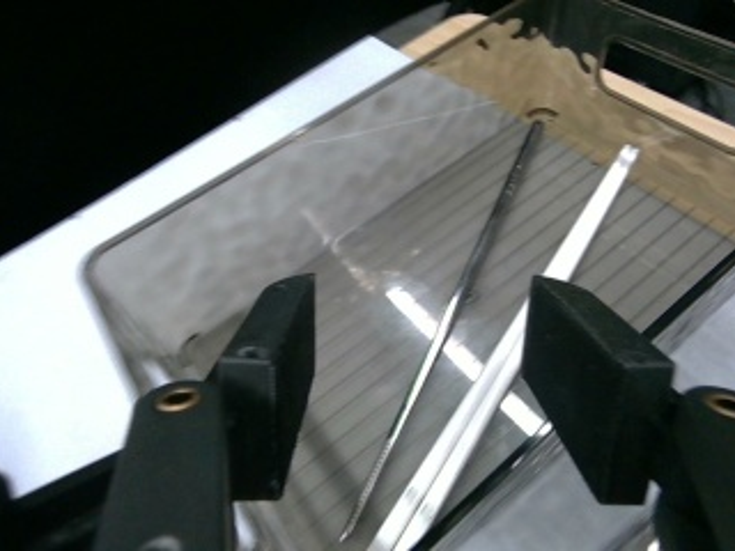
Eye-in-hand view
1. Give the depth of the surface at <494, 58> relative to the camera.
Its depth is about 26.0cm.
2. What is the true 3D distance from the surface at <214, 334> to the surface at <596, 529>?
Roughly 18.6cm.
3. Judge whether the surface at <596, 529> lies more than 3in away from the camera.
Yes.
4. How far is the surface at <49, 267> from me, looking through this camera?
Around 29.9cm.
